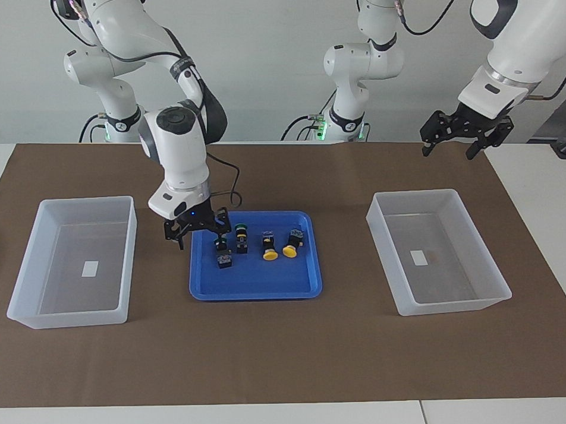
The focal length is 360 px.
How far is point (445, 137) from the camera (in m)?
0.69
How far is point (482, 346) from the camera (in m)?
0.87
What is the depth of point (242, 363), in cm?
82.9
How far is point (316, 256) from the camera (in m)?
0.97
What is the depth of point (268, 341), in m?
0.86
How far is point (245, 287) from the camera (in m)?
0.94
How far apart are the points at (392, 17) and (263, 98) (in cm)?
91.6
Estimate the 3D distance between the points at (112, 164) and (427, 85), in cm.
157.6
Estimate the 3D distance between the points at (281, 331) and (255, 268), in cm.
17.6
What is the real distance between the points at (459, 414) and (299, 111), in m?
1.52
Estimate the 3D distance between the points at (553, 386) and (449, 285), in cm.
29.1
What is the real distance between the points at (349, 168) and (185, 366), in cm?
78.0
